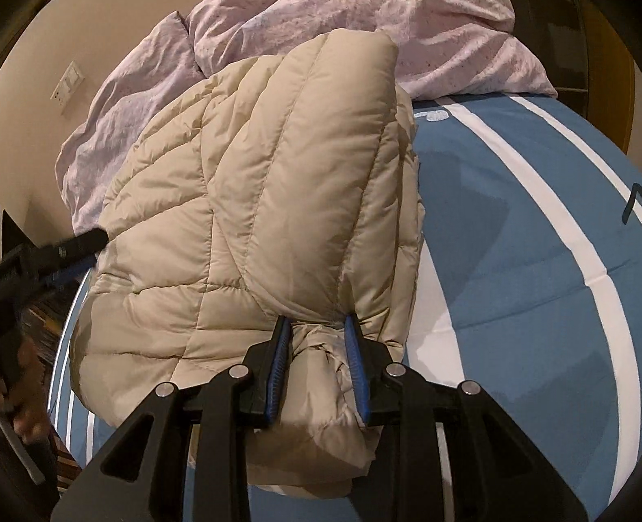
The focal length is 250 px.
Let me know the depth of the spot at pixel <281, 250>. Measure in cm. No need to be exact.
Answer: about 10 cm
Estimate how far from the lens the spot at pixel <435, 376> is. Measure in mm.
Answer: about 109 mm
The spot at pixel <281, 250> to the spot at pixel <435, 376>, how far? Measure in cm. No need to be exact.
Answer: about 10 cm
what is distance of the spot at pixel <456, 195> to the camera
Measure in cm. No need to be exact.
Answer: about 17 cm
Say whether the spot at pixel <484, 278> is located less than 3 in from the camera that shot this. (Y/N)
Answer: N
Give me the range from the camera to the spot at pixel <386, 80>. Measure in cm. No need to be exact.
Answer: about 8 cm
